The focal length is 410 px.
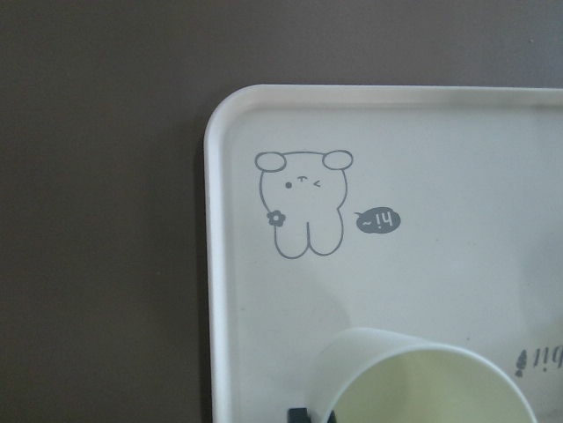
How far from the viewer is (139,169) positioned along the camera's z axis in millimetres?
226

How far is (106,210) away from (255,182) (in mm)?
82

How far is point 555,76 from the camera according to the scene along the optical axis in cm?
28.2

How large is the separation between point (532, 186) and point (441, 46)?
111 mm

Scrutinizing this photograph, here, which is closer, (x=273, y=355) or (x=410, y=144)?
(x=273, y=355)

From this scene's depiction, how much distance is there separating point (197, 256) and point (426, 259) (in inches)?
5.48

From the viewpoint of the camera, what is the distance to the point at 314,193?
0.800ft

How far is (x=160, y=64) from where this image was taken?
23.2 centimetres

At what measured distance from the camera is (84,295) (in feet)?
0.710

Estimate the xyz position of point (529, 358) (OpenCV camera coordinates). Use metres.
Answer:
(0.159, 0.093, 0.262)

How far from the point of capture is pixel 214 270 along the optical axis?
0.744 ft

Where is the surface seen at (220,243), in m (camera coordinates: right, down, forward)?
(-0.034, 0.017, 0.229)

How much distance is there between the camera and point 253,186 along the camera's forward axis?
237 millimetres

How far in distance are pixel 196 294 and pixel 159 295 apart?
20 mm

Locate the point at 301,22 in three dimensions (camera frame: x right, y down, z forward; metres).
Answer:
(0.012, -0.117, 0.251)

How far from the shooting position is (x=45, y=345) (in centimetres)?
21.1

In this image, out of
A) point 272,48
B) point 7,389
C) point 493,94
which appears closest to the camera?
point 7,389

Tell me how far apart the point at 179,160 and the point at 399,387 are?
17.4 centimetres

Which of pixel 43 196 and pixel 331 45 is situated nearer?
pixel 43 196

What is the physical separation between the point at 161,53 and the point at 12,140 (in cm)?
9.2

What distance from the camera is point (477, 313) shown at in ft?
0.846

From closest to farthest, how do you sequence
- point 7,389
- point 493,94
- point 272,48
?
point 7,389
point 272,48
point 493,94
